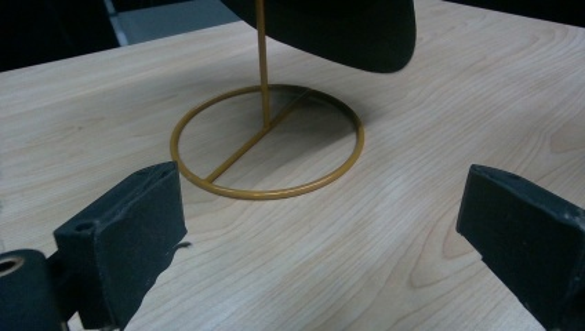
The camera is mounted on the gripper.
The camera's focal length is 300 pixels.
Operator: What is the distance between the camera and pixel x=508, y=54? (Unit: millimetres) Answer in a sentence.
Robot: Pixel x=508, y=54 has a depth from the camera of 379 mm.
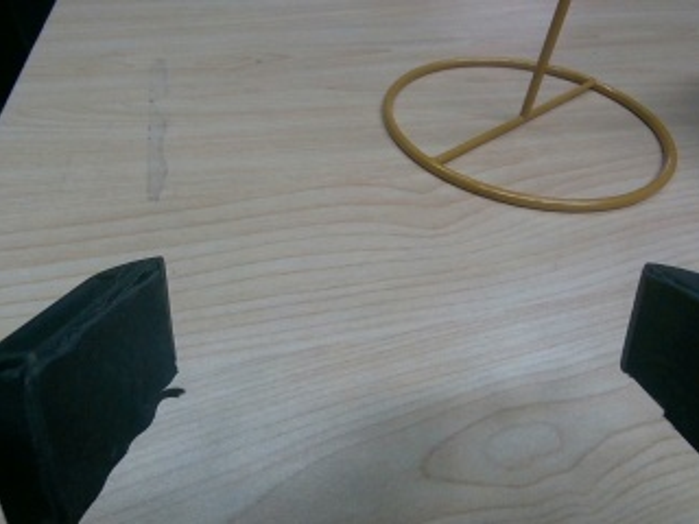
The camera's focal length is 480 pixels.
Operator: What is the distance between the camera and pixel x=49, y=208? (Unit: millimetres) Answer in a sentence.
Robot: Pixel x=49, y=208 has a depth from the camera of 201 mm.
